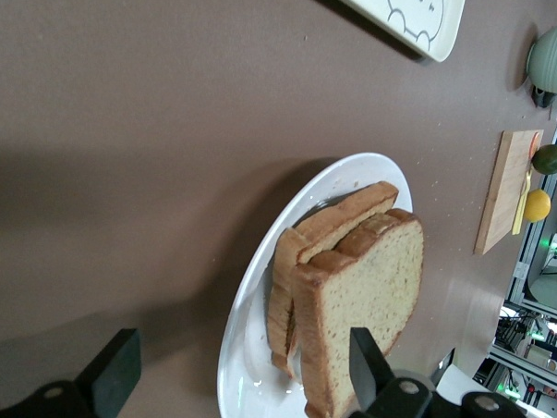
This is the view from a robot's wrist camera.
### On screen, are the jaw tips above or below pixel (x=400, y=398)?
above

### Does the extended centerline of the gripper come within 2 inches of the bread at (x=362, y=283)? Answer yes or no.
no

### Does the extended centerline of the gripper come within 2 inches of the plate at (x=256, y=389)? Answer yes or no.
no

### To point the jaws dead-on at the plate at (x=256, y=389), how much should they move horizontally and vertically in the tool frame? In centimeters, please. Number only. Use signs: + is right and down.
(0.2, 7.6)

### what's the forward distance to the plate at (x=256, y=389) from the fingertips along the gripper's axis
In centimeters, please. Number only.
7.6

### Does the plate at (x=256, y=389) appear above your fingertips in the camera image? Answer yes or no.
no

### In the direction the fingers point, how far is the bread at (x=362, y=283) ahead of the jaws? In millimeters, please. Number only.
61

